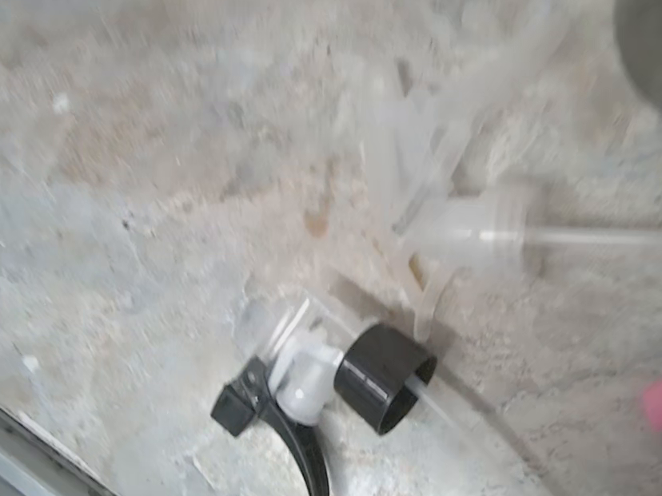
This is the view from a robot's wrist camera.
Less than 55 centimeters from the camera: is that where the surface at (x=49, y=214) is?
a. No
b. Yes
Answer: b
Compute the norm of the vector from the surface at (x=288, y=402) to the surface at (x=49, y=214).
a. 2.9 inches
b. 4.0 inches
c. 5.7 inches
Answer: c
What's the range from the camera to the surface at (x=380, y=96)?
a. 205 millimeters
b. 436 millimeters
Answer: a
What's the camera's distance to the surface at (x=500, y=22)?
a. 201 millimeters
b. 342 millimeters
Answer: a
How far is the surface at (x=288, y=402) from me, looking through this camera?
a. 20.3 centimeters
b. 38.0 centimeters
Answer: a
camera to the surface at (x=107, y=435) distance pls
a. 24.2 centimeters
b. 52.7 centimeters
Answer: a
